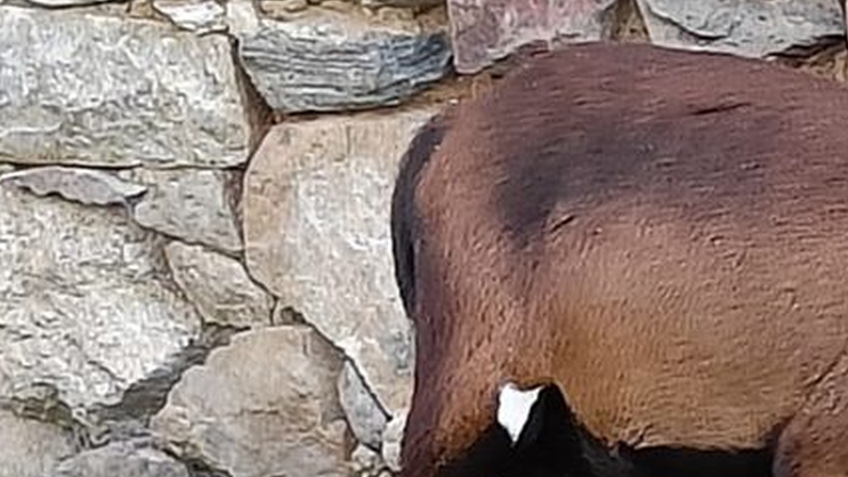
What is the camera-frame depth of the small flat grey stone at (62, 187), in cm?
625.4
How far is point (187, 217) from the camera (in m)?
6.20
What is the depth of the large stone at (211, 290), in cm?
623.8
